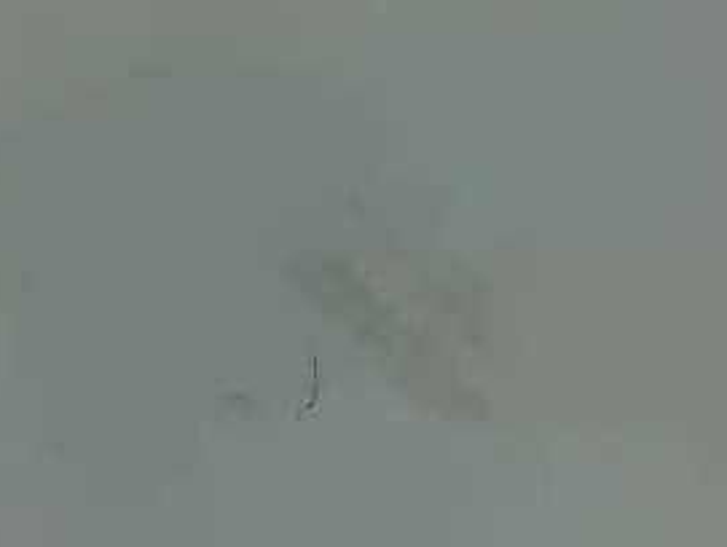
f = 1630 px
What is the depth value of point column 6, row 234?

0.408 meters

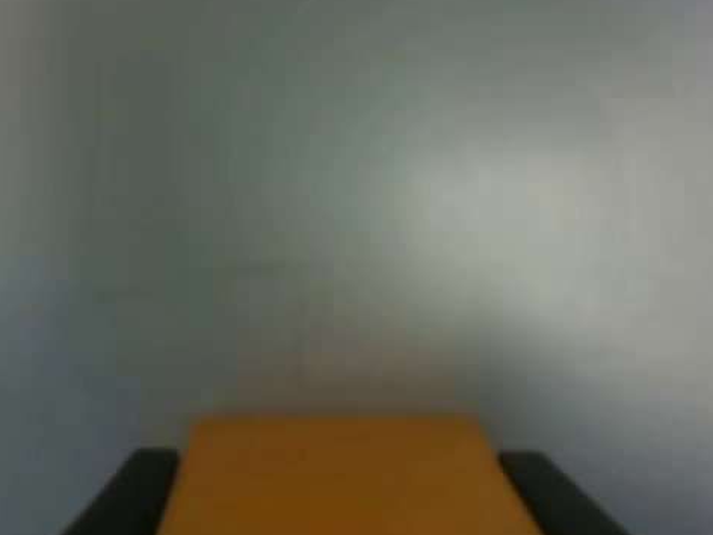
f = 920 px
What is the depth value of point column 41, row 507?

0.141 meters

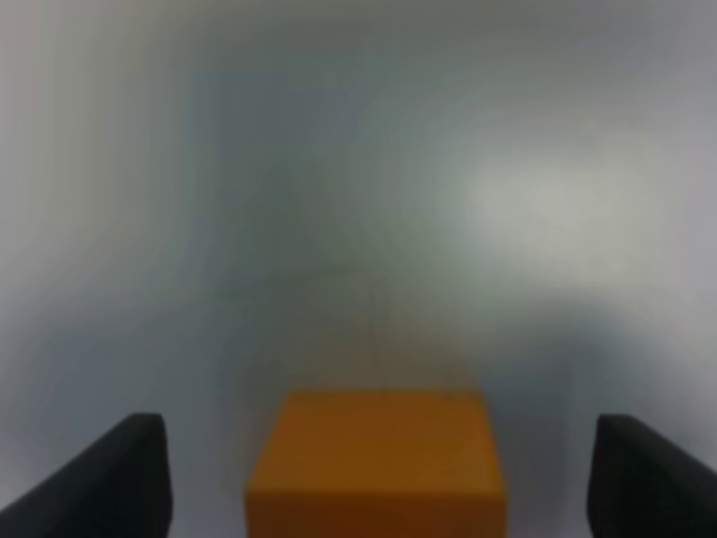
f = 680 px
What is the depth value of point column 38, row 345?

0.152 meters

